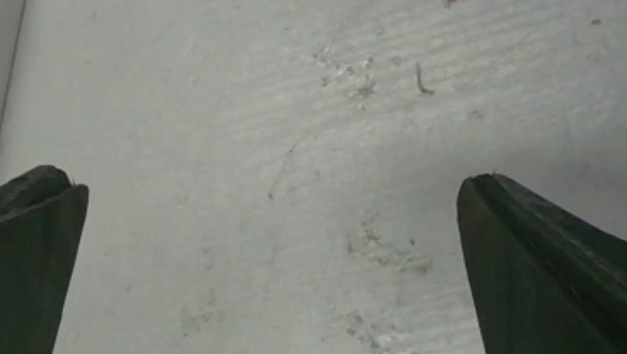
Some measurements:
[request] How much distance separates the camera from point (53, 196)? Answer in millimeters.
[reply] 130 millimeters.
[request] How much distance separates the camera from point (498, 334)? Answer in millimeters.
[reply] 128 millimeters.
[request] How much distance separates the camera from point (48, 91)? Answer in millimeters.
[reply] 290 millimeters.
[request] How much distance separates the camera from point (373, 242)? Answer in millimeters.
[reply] 248 millimeters.
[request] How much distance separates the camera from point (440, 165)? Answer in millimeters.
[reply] 237 millimeters.
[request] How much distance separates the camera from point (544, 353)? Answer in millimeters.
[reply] 108 millimeters.
